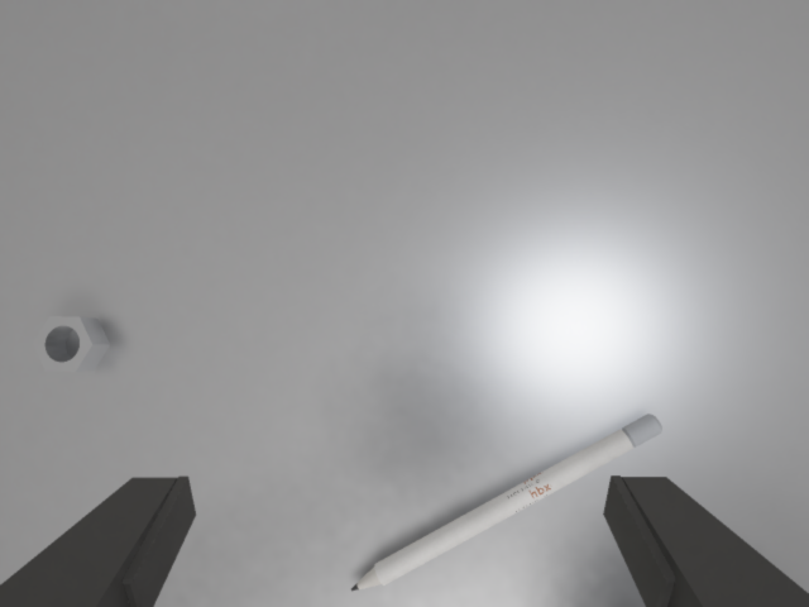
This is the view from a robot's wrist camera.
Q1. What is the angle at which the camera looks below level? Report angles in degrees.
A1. 84°

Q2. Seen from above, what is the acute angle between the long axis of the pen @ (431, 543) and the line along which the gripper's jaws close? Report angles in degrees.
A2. 29°

